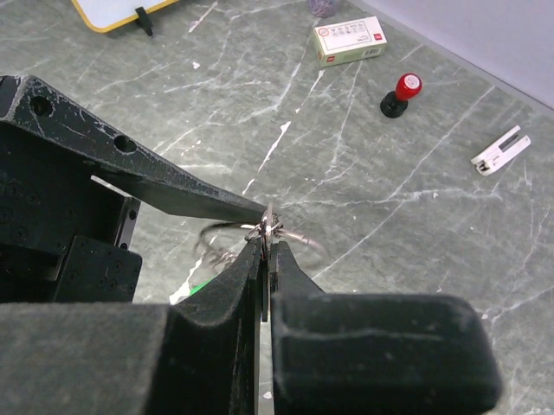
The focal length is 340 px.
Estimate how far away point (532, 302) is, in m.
0.52
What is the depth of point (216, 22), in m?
0.57
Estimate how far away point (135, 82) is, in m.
0.53
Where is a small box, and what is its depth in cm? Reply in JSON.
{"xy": [352, 41], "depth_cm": 55.3}
